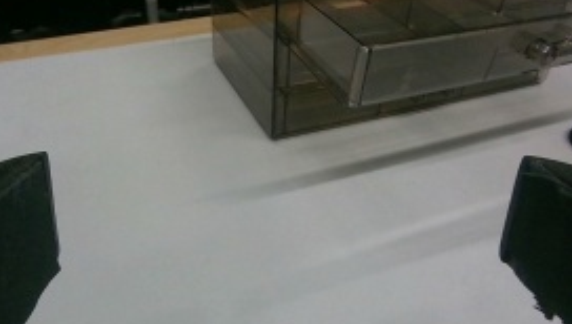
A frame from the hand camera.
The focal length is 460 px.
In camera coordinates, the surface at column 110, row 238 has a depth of 22.4 cm.
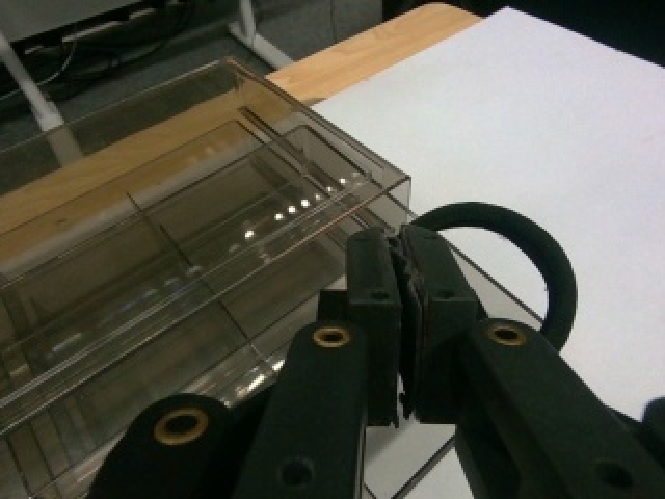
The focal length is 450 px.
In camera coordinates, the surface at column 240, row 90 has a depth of 23.7 cm.
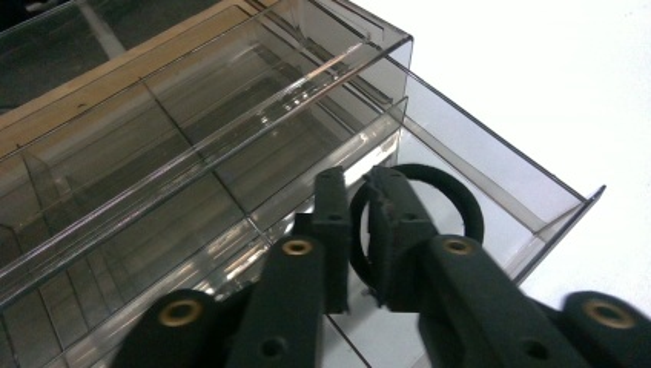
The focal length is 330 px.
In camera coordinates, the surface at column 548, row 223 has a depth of 10.2 cm.
